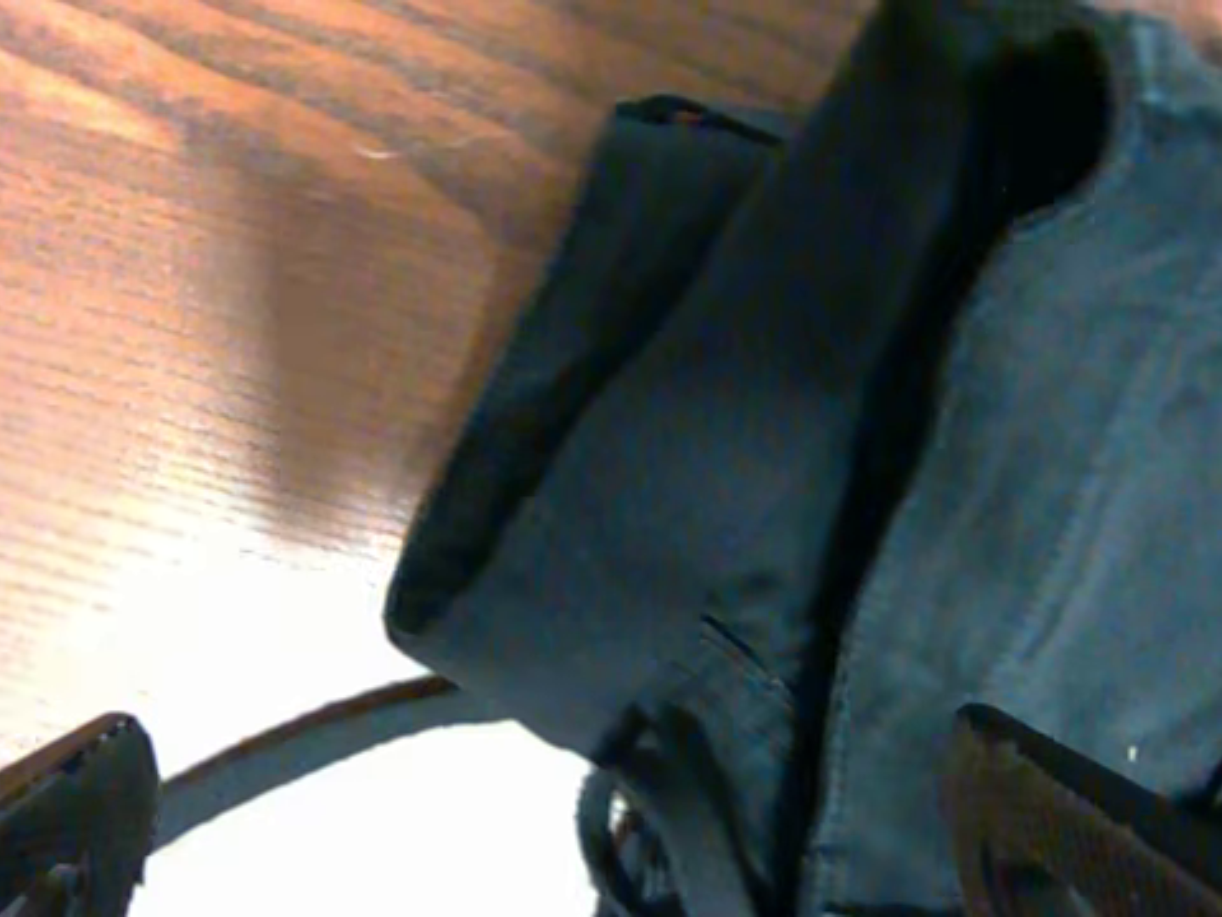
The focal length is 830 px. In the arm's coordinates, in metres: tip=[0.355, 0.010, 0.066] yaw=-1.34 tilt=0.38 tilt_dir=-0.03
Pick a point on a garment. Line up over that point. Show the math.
Garment: at (889, 467)
Where the gripper would land: (495, 624)
Gap right in the picture ≈ 0.075 m
Gap up in the picture ≈ 0.028 m
Picture right, in the arm's axes = (cos(yaw), sin(yaw)) = (cos(-1.34), sin(-1.34)) = (0.229, -0.973)
Picture up, in the arm's axes = (-sin(yaw), cos(yaw)) = (0.973, 0.229)
Move = gap right * picture right + gap up * picture up = 0.075 * (0.229, -0.973) + 0.028 * (0.973, 0.229) = (0.044, -0.067) m
New position = tip + move = (0.355, 0.010) + (0.044, -0.067) = (0.399, -0.057) m
Length of the move = sqrt(0.044^2 + (-0.067)^2) = 0.080 m
Lined up already (within 0.02 m)? 0.080 >= 0.02, so no
